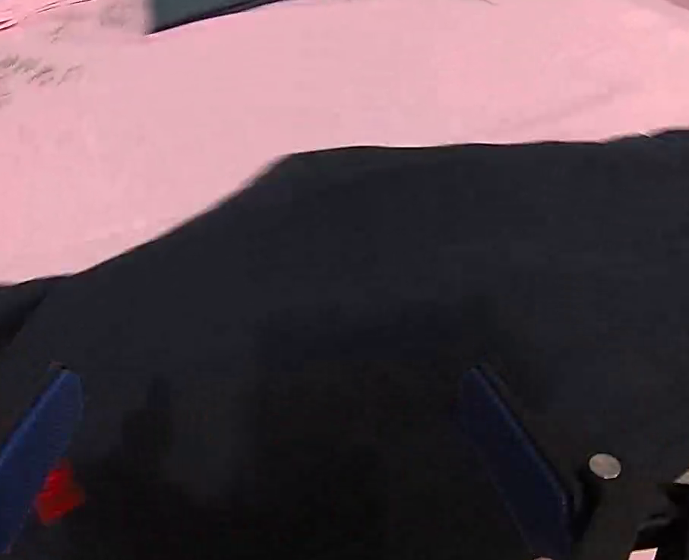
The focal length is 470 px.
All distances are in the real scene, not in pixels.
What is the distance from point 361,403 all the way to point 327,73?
0.24m

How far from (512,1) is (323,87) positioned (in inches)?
9.39

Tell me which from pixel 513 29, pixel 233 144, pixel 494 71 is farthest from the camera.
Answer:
pixel 513 29

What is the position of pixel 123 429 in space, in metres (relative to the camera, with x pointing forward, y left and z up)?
(0.140, 0.072, -0.052)

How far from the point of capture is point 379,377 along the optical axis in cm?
15.0

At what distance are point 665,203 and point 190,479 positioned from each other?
0.785ft

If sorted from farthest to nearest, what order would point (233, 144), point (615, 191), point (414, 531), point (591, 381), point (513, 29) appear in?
point (513, 29) → point (233, 144) → point (615, 191) → point (591, 381) → point (414, 531)

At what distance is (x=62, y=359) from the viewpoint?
0.499 feet

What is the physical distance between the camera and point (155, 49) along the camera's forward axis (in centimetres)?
33.9

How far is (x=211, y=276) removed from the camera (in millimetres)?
173

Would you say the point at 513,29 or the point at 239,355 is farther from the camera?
the point at 513,29

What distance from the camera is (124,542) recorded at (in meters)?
0.12

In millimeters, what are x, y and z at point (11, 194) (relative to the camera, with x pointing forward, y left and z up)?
(250, 219, 53)

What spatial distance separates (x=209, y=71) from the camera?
31.2 centimetres

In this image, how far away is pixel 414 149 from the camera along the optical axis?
214 mm

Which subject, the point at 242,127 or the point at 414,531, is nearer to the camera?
the point at 414,531

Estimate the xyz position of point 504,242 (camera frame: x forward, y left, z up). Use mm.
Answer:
(181, -65, 14)

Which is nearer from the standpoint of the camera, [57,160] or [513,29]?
[57,160]

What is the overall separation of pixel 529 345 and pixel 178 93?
27.7cm

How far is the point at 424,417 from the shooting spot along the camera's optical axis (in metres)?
0.14

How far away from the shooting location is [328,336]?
15.7 centimetres

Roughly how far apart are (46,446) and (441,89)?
0.29 m

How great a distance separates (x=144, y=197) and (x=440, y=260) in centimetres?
16.6
